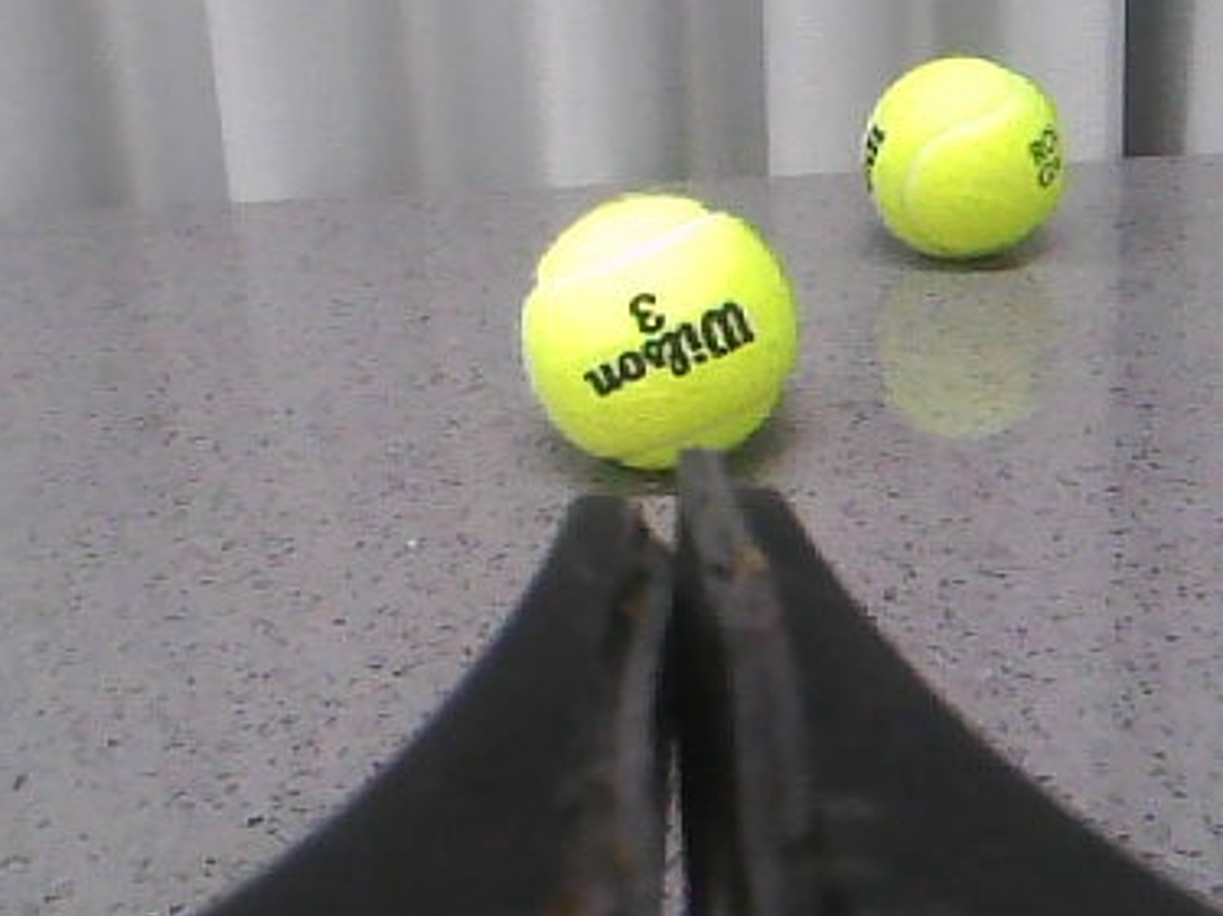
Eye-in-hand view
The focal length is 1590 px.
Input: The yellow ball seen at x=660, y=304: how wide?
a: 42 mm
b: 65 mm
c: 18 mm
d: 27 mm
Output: b
